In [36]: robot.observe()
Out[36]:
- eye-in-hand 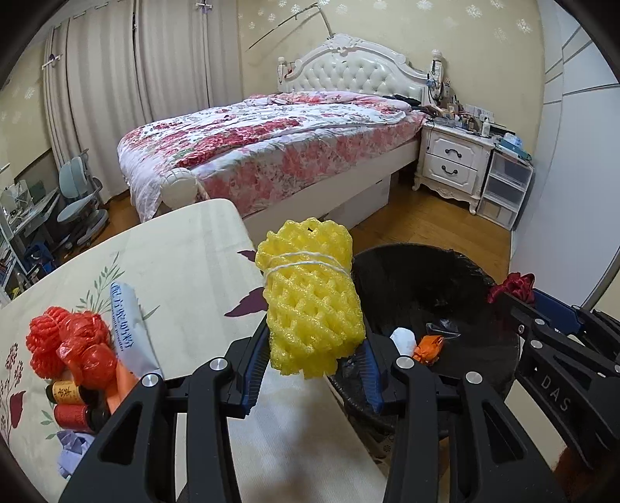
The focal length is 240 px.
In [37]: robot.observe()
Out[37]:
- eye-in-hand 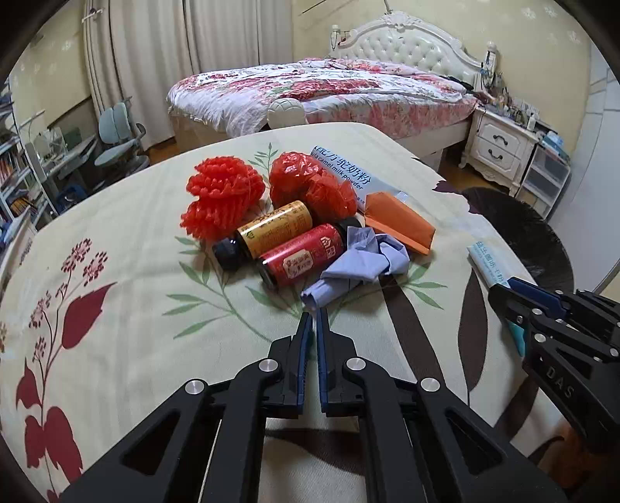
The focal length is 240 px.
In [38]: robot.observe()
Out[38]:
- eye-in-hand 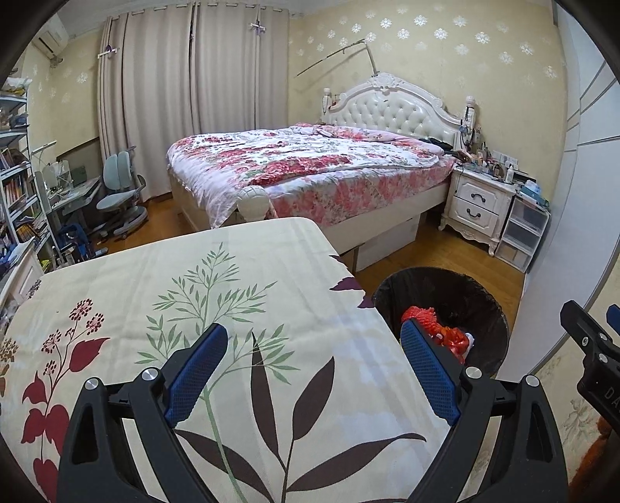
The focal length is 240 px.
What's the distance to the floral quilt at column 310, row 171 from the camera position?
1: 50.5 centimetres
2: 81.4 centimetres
2
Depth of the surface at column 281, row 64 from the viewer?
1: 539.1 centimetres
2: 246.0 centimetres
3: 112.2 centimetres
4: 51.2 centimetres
2
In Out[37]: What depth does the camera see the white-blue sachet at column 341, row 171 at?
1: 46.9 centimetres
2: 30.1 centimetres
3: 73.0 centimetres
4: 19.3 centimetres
4
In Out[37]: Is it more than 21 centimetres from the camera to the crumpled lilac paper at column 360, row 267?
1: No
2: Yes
1
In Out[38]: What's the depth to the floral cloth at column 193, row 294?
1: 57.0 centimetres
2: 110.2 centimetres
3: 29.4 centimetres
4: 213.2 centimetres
3
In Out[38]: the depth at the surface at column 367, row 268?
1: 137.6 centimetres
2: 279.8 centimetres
1
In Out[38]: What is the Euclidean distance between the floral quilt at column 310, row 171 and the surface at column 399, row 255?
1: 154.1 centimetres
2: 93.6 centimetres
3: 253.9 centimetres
2
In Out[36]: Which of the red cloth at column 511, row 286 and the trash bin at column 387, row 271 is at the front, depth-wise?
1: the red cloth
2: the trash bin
1
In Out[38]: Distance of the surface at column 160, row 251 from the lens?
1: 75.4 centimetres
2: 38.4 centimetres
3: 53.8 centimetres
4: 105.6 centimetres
2
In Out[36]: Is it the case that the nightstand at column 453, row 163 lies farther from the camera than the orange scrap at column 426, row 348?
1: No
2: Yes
2
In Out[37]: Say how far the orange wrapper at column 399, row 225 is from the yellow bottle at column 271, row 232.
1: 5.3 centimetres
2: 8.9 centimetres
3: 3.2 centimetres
2
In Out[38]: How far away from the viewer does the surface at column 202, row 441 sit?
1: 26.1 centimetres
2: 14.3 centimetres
2
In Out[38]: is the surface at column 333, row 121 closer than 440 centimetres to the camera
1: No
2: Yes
2
